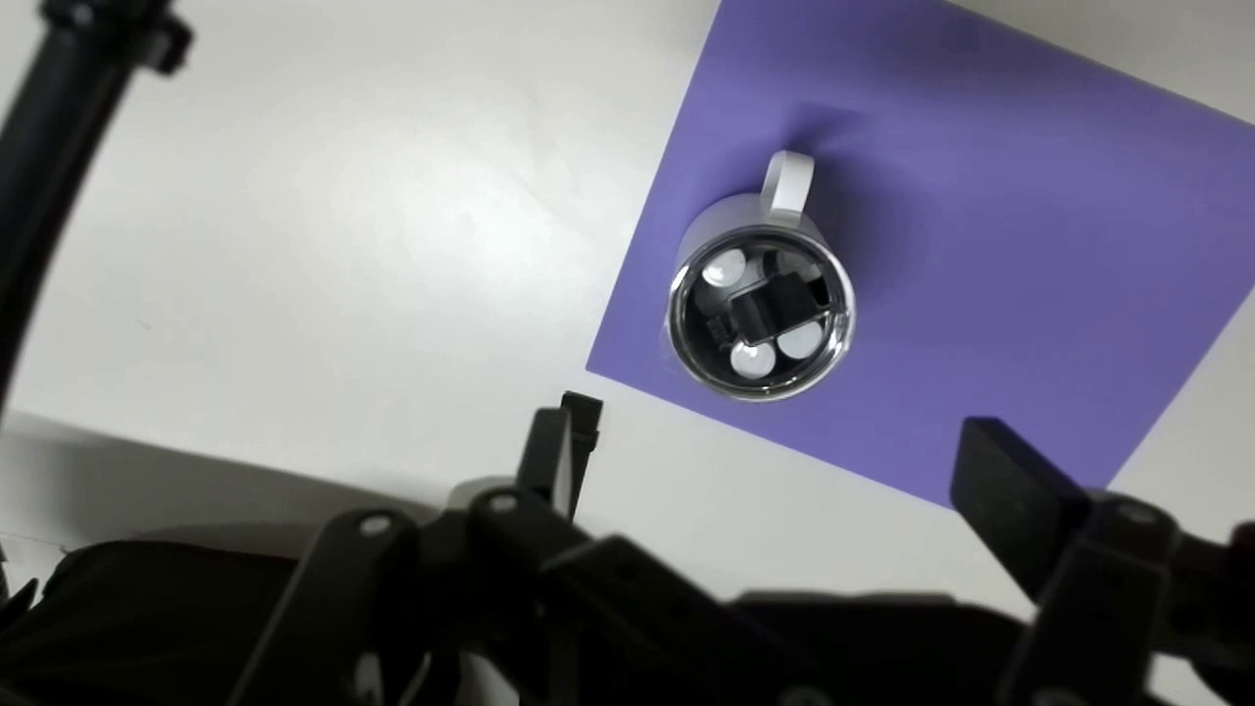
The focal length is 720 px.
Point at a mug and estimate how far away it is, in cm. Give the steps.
Location: (760, 300)
Opposite edges: (667, 310), (836, 258)
Size in the image = sqrt((836 - 667)^2 + (310 - 258)^2) = 177 px
True size: about 7.9 cm
Depth = focal length * true size / size in the image = 720 * 7.9 / 177 = 32.1 cm
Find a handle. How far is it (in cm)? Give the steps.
Location: (790, 170)
Opposite edges: (777, 220), (796, 153)
Size in the image = sqrt((796 - 777)^2 + (220 - 153)^2) = 70 px
True size: about 3.2 cm
Depth = focal length * true size / size in the image = 720 * 3.2 / 70 = 32.9 cm
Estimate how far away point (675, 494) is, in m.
0.49
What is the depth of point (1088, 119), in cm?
37.7
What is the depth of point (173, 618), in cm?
44.0
